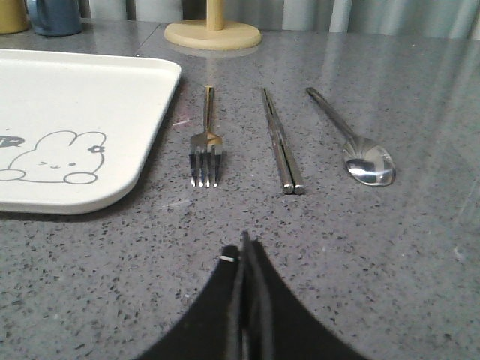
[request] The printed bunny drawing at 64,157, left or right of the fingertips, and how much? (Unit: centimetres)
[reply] About 12.7 centimeters to the left.
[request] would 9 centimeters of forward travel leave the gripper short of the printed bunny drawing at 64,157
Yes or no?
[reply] yes
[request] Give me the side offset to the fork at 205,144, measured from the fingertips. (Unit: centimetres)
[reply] It comes to 2.7 centimeters to the left.
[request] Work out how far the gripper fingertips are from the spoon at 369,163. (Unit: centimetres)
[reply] It's 18.6 centimeters.
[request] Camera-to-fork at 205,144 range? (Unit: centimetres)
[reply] Close to 26.8 centimeters.
